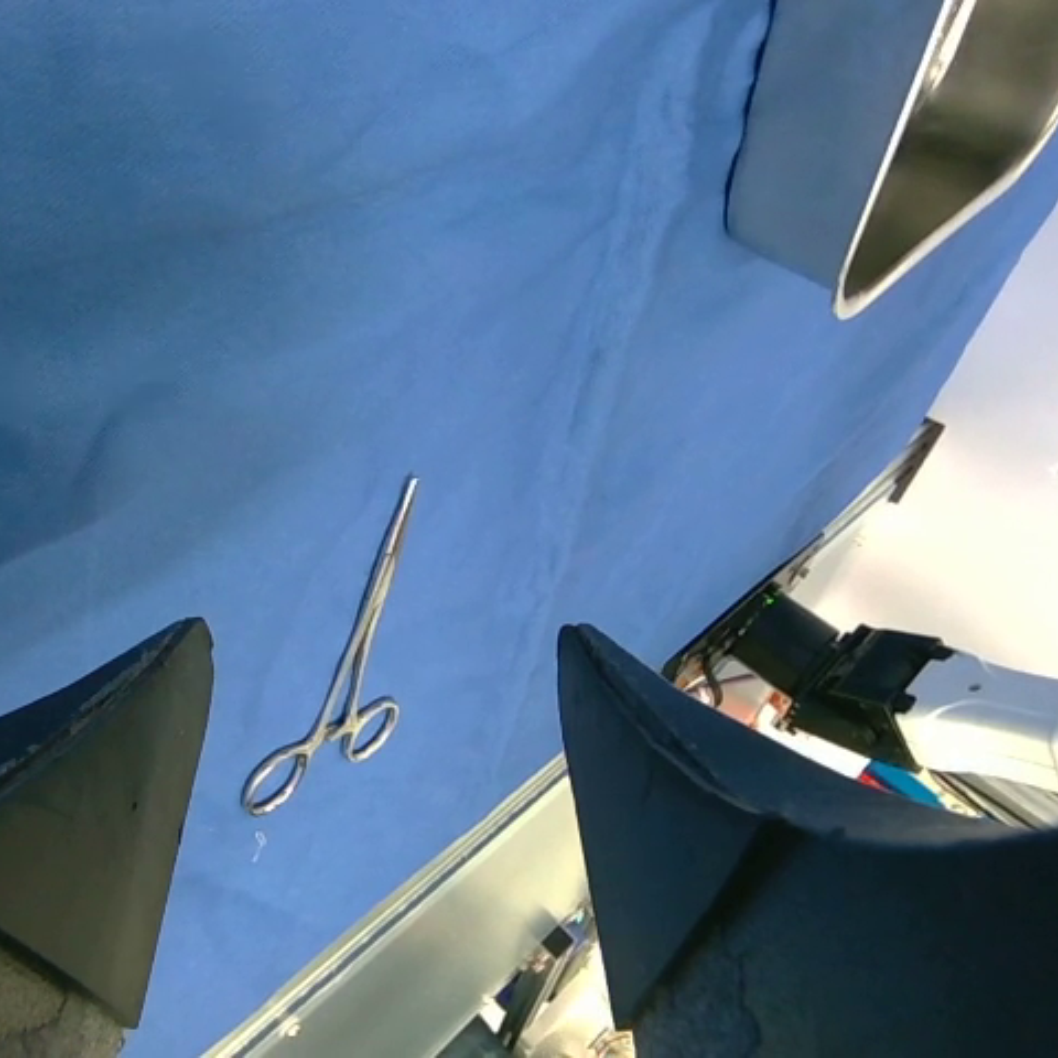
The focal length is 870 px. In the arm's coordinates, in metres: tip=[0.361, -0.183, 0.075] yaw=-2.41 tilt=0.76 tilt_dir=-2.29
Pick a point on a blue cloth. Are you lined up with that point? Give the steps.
Blue cloth: at (109, 298)
Going straight down, the gripper lands at: (207, 476)
Error right in the image: about -0.010 m
Error up in the image: about 0.045 m
Image right, in the arm's axes = (cos(yaw), sin(yaw)) = (cos(-2.41), sin(-2.41)) = (-0.744, -0.668)
Image up, in the arm's axes = (-sin(yaw), cos(yaw)) = (0.668, -0.744)
Move = error right * image right + error up * image up = -0.010 * (-0.744, -0.668) + 0.045 * (0.668, -0.744) = (0.037, -0.027) m
New position = tip + move = (0.361, -0.183) + (0.037, -0.027) = (0.398, -0.210) m
Distance to move = sqrt(0.037^2 + (-0.027)^2) = 0.046 m
Lined up (within 0.02 m)? 0.046 >= 0.02, so no
